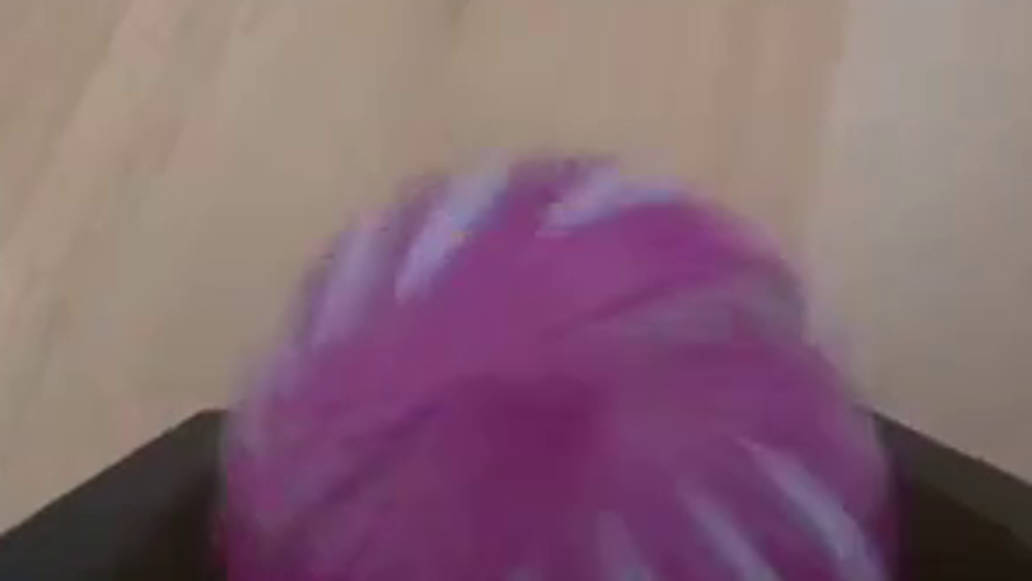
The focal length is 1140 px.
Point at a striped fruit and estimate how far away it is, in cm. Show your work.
Location: (564, 530)
Opposite edges: (225, 510), (889, 525)
Size in the image = √((889 − 225)² + (525 − 510)²) = 664 px
Physical size ≈ 5.3 cm
Depth = focal length × physical size ÷ size in the image = 1140 × 5.3 ÷ 664 = 9.1 cm
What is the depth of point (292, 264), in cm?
13.7
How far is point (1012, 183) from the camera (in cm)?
12.5
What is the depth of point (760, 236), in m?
0.13
